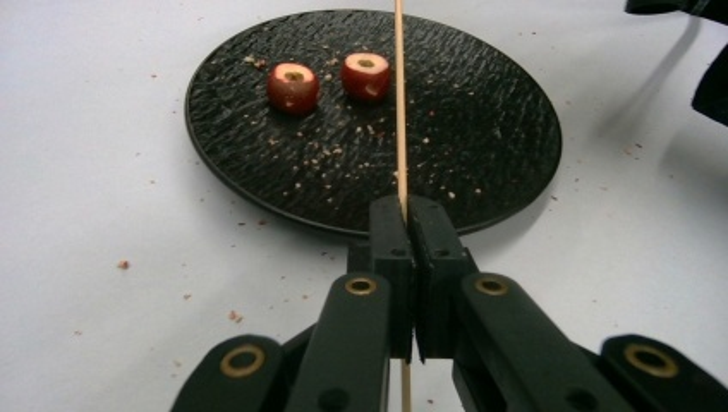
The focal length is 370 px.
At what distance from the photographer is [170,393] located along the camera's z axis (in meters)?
0.127

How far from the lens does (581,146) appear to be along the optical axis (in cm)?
23.5

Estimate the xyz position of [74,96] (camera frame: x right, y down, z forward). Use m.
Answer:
(-0.174, -0.066, 0.222)

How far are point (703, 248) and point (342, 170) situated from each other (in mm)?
189

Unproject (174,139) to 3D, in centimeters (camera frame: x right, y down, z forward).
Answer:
(-10.6, -3.7, 20.6)

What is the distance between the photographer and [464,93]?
0.242 m

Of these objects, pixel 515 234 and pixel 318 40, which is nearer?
pixel 515 234

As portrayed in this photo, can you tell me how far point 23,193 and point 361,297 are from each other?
0.194 metres

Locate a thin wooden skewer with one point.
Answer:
(399, 110)

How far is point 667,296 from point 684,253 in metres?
0.033

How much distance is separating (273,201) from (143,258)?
0.062 m

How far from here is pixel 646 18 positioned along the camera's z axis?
0.381 meters

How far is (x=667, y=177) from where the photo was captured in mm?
224

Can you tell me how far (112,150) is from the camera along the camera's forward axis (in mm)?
197

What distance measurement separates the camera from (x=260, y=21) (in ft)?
0.990

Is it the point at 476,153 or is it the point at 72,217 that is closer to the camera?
the point at 72,217

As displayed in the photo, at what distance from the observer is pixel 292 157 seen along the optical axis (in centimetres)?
18.8

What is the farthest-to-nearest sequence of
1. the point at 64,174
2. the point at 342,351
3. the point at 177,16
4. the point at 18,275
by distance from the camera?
the point at 177,16
the point at 64,174
the point at 18,275
the point at 342,351
